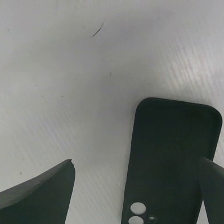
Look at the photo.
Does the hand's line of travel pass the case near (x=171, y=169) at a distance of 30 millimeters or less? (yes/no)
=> no
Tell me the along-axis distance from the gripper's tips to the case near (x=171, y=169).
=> About 0.032 meters.
